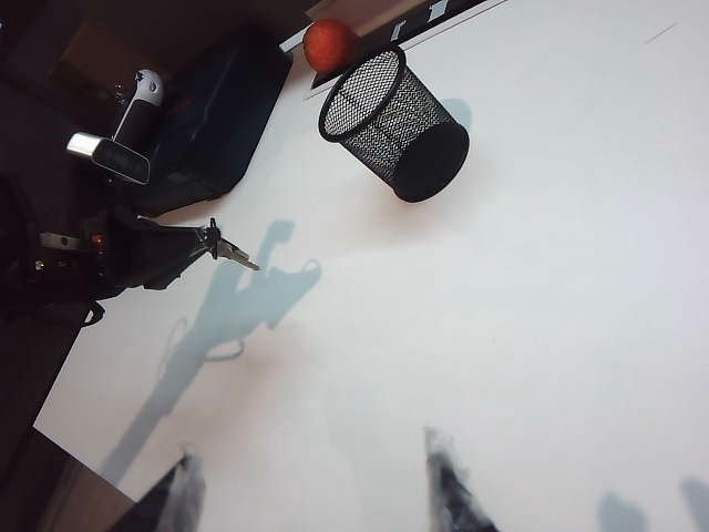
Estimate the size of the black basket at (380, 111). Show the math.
Real size ~ 12.8 cm
Edges: (346, 73), (439, 190)
Apparent size = sqrt((439 - 346)**2 + (190 - 73)**2) = 149 px
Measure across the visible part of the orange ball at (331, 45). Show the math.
Real size ~ 7.3 cm
Edges: (304, 45), (357, 45)
Apparent size = 357 - 304 = 53 px
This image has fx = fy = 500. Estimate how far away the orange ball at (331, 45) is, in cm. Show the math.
Distance = focal length * real size / apparent size = 500 * 7.3 / 53 = 68.9 cm
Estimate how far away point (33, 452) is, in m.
2.585
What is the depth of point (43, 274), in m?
0.399
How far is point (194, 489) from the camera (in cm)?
48.1
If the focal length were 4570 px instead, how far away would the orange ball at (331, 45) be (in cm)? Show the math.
Distance = focal length * real size / apparent size = 4570 * 7.3 / 53 = 629.5 cm
